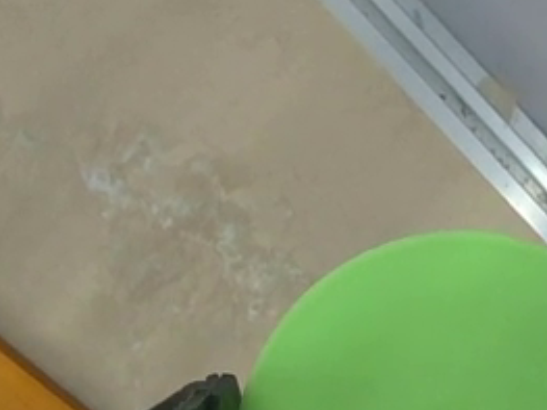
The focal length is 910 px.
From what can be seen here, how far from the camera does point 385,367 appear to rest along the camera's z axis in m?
0.15

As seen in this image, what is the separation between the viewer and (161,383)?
49.5 cm

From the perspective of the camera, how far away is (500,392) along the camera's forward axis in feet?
0.48

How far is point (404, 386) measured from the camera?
0.494 feet

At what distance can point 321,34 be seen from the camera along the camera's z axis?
0.51 meters

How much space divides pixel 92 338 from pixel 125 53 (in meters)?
0.15

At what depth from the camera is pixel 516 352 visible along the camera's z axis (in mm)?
147

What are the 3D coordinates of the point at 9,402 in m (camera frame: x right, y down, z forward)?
(-0.125, 0.097, 0.480)

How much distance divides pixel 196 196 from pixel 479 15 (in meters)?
0.18

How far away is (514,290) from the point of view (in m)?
0.15

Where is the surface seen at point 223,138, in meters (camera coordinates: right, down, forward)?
(-0.025, -0.036, 0.509)

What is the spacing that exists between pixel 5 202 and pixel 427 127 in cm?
22.7

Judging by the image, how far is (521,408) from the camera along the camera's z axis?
0.474ft

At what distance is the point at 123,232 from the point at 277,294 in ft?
0.29

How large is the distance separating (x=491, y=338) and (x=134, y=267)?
0.37 meters

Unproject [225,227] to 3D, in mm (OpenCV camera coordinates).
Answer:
(-23, 12, 502)

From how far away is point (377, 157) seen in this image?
500 millimetres
